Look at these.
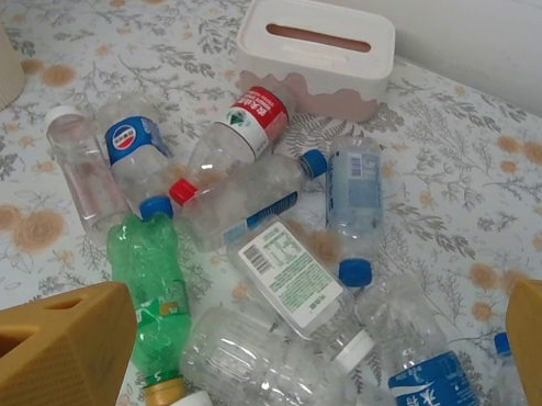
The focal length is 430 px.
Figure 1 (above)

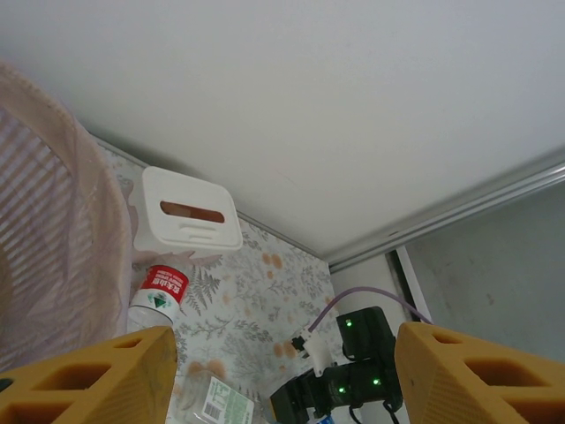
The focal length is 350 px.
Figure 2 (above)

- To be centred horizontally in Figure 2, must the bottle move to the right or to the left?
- Right
